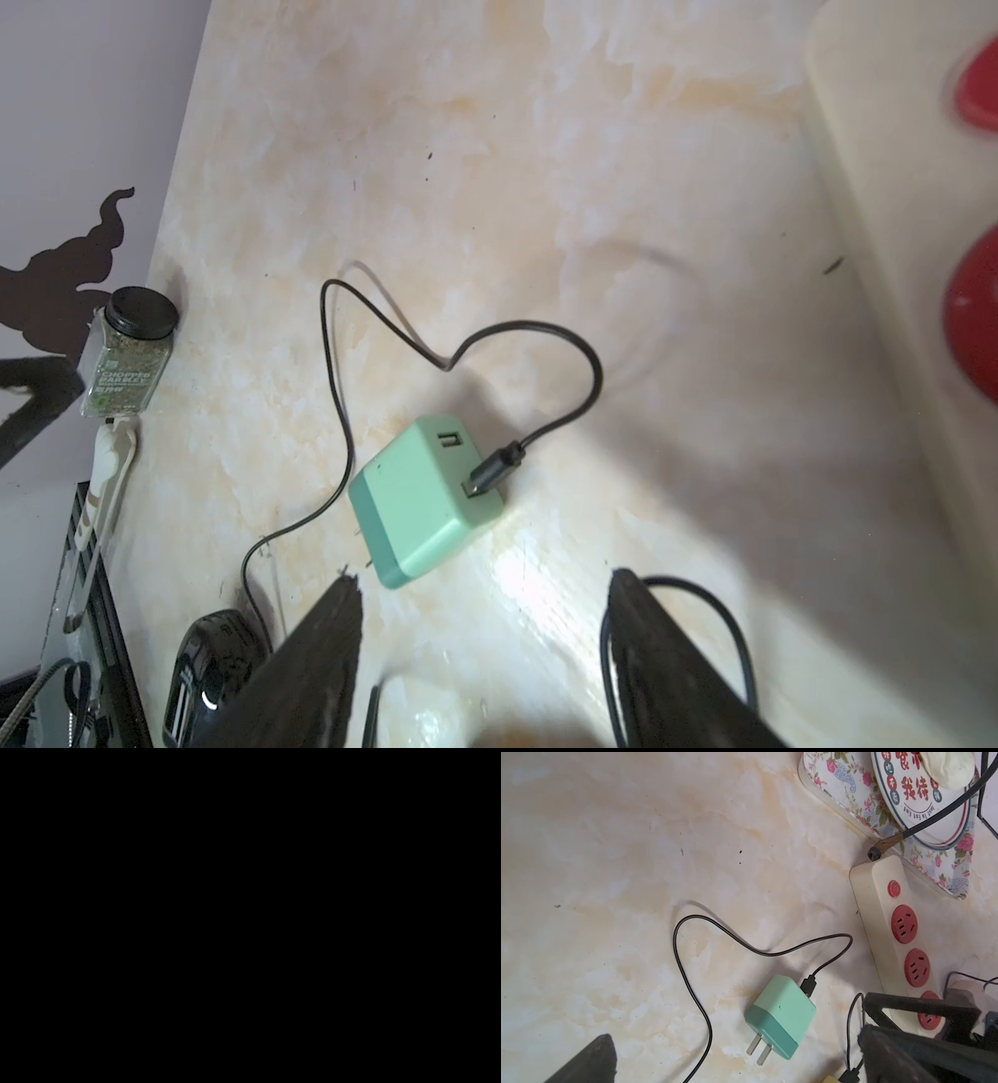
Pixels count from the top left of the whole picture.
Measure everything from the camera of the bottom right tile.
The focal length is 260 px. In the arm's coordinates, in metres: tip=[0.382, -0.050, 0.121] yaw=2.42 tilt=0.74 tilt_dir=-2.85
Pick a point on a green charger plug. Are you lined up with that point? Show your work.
Green charger plug: pixel (779, 1016)
Spot straight below the gripper: (672, 1000)
Error right in the image ~ 0.076 m
Error up in the image ~ -0.013 m
Image right, in the arm's axes = (cos(yaw), sin(yaw)) = (cos(2.42), sin(2.42)) = (-0.751, 0.661)
Image up, in the arm's axes = (-sin(yaw), cos(yaw)) = (-0.661, -0.751)
Move = error right * image right + error up * image up = 0.076 * (-0.751, 0.661) + (-0.013) * (-0.661, -0.751) = (-0.048, 0.060) m
Target = tip + move = (0.382, -0.050) + (-0.048, 0.060) = (0.334, 0.010) m
Distance to move = sqrt((-0.048)**2 + 0.060**2) = 0.077 m
Lined up (within 0.02 m)? 0.077 >= 0.02, so no
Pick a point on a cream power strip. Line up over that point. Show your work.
Cream power strip: pixel (880, 907)
Spot straight below the gripper: (672, 1000)
Error right in the image ~ 0.195 m
Error up in the image ~ 0.070 m
Image right, in the arm's axes = (cos(yaw), sin(yaw)) = (cos(2.42), sin(2.42)) = (-0.751, 0.661)
Image up, in the arm's axes = (-sin(yaw), cos(yaw)) = (-0.661, -0.751)
Move = error right * image right + error up * image up = 0.195 * (-0.751, 0.661) + 0.070 * (-0.661, -0.751) = (-0.193, 0.076) m
Target = tip + move = (0.382, -0.050) + (-0.193, 0.076) = (0.189, 0.026) m
Distance to move = sqrt((-0.193)**2 + 0.076**2) = 0.207 m
Lined up to begin with (within 0.02 m)? 0.207 >= 0.02, so no
